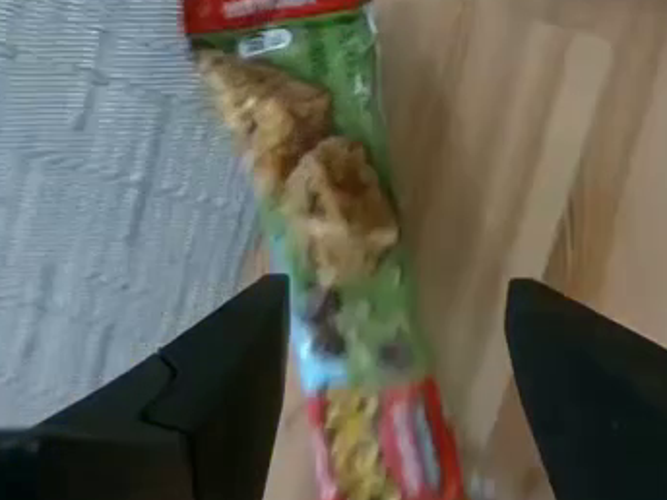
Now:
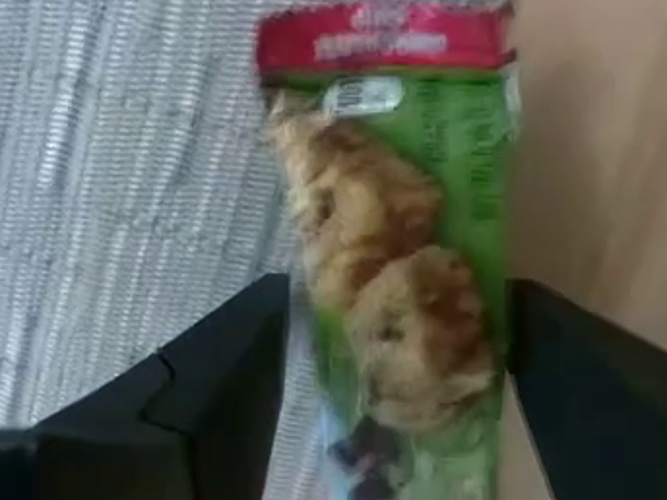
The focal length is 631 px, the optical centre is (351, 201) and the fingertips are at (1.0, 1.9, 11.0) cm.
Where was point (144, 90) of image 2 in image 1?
[54, 56]
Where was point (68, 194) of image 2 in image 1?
out of view
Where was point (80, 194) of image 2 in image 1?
[3, 141]
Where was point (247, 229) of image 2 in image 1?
[136, 161]
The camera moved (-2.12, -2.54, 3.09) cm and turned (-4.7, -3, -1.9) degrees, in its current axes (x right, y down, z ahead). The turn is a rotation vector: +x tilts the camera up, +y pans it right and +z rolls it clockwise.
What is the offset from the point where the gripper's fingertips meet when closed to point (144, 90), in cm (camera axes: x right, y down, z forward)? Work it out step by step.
Same point in image 1: (54, 56)
Lens distortion: small
Without the rotation = (54, 56) rotated by (4.7, 3, 1.9) degrees = (93, -5)
Disparity in y = -5 - 90 = -95 px
Pixels from centre = -5 - 201 = -206 px
Depth = (focal length · move down - pixels from centre · move ahead) / disparity = (631 · (-2.54) - (-206) · 3.09) / (-95) = (-1602.74 - (-636.54)) / (-95) = -966.2 / (-95) = 10.2 cm
Right of the camera = (x - centre x) · depth / focal length = (144 - 351) · 10.2 / 631 = -3.3 cm
Down from the camera = (y - centre y) · depth / focal length = (90 - 201) · 10.2 / 631 = -1.8 cm
Offset = (right, down, depth) - fingertips = (-3.3, -1.8, 10.2) - (1.0, 1.9, 11.0) = (-4.3, -3.7, -0.8) cm
Between the fingers? no
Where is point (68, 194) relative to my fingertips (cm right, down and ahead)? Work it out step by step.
Same point in image 1: out of view, so can't triangulate
Estimated depth ≈ 10.4 cm
Right of the camera = (x - centre x) · depth / focal length = (68 - 351) · 10.4 / 631 = -4.7 cm
Down from the camera = (y - centre y) · depth / focal length = (194 - 201) · 10.4 / 631 = -0.1 cm
Offset = (right, down, depth) - fingertips = (-4.7, -0.1, 10.4) - (1.0, 1.9, 11.0) = (-5.7, -2.0, -0.6) cm
Between the fingers? no
